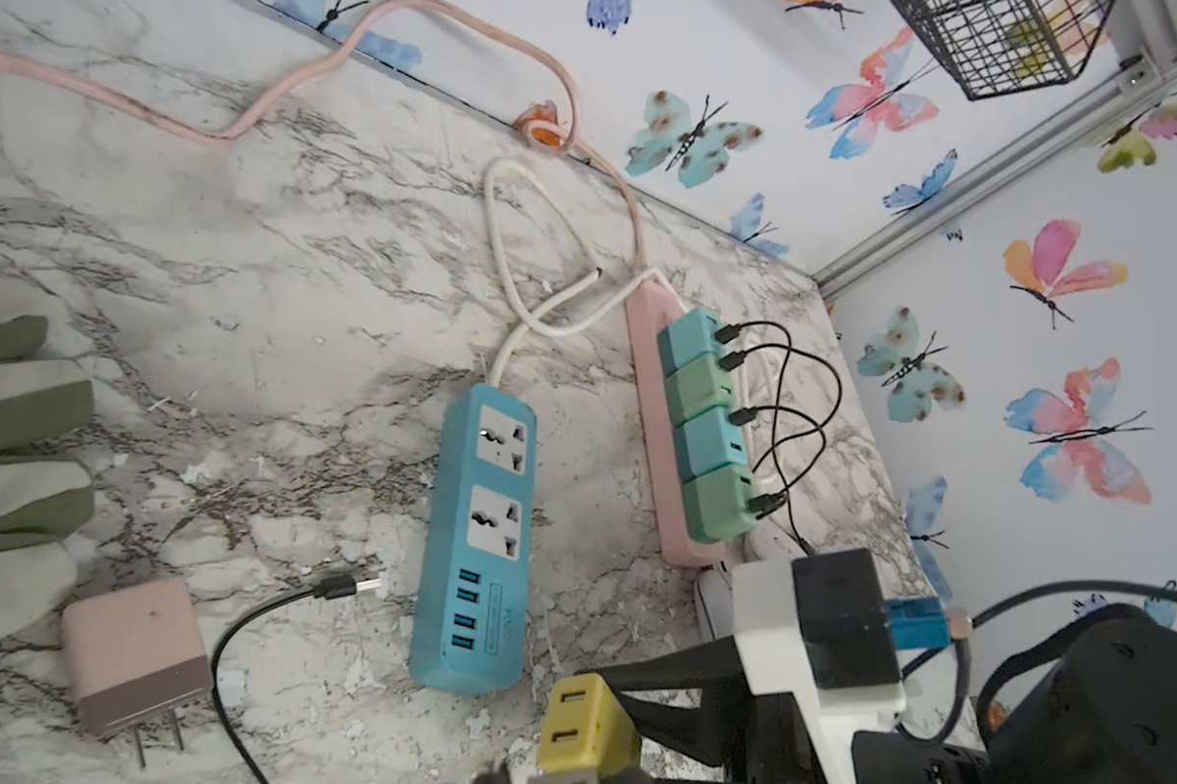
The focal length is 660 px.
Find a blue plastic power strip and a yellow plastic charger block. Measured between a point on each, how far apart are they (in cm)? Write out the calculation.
Blue plastic power strip: at (471, 595), depth ≈ 33.5 cm
Yellow plastic charger block: at (588, 733), depth ≈ 26.1 cm
Difference across the image ≈ 6.4 cm
Depth difference = 33.5 - 26.1 = 7.4 cm
Total distance = sqrt(difference across the image^2 + depth difference^2) = sqrt(6.4^2 + 7.4^2) = 9.8 cm
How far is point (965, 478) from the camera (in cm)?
80.2
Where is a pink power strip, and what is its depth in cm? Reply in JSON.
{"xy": [653, 307], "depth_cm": 55.3}
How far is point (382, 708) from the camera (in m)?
0.31
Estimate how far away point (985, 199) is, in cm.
81.2
